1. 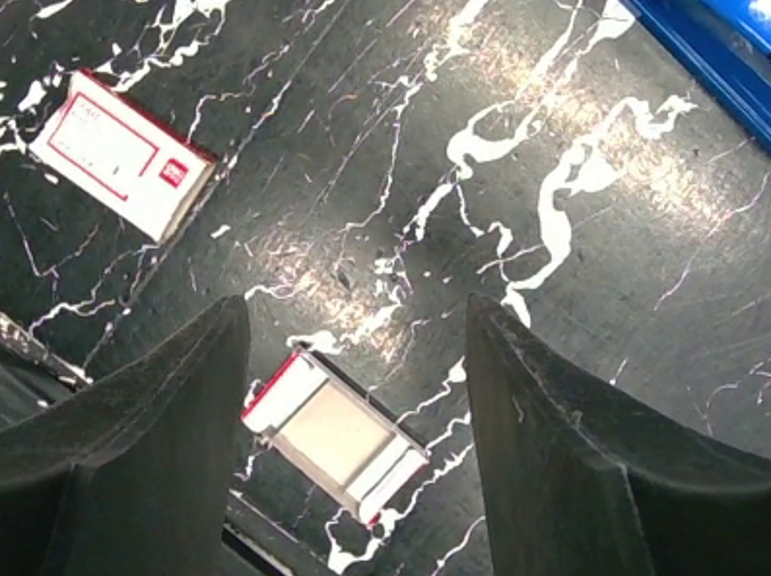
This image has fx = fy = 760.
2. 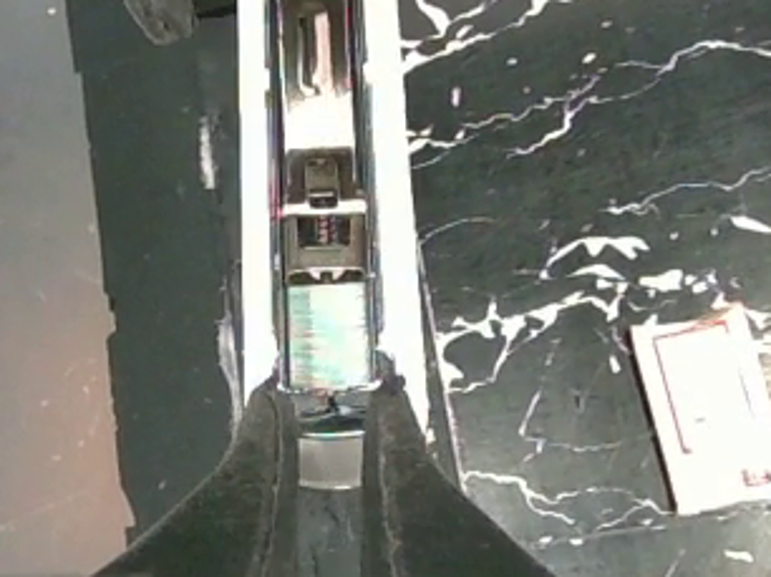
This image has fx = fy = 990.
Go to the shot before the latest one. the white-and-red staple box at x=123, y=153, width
About 1.6 inches across.

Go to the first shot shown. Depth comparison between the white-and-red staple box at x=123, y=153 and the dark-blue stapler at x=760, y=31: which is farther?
The white-and-red staple box is the farther one.

